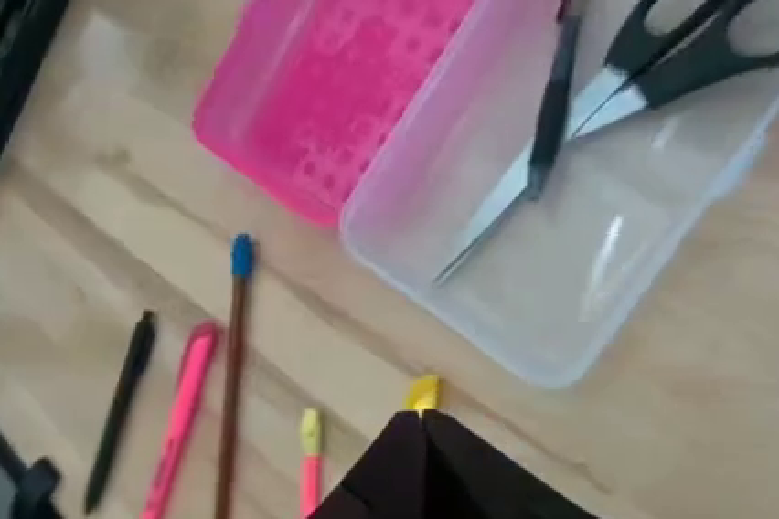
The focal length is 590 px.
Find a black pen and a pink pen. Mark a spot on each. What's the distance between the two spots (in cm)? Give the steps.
Black pen: pixel (145, 329), depth ~ 42.9 cm
Pink pen: pixel (205, 335), depth ~ 39.5 cm
Difference across the image ~ 5.3 cm
Depth difference = 42.9 - 39.5 = 3.4 cm
Total distance = sqrt(difference across the image**2 + depth difference**2) = sqrt(5.3**2 + 3.4**2) = 6.3 cm
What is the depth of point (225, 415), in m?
0.373
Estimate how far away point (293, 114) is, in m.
0.385
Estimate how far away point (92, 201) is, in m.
0.499
